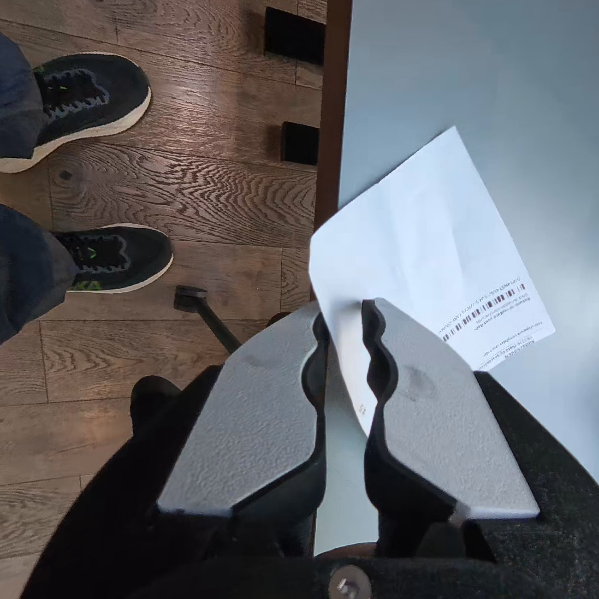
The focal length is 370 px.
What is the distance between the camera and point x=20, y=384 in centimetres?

78.9 cm

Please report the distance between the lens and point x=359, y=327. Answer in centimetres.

14.4 cm

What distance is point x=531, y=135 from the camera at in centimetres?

15.4 cm

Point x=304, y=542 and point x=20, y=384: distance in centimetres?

82.4 cm

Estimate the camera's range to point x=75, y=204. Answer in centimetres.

77.4 cm

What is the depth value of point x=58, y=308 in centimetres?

78.6 cm

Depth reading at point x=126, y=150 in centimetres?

78.1 cm

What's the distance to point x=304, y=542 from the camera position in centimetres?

15.8 cm

